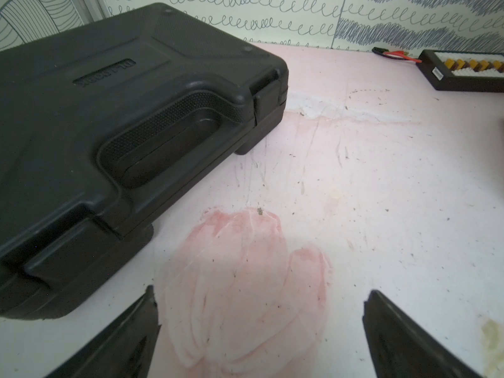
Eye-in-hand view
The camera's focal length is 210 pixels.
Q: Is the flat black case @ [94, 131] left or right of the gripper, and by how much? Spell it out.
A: Ten centimetres to the left.
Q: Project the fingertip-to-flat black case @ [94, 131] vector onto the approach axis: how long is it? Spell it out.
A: Six centimetres.
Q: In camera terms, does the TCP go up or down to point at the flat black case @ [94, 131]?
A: Up.
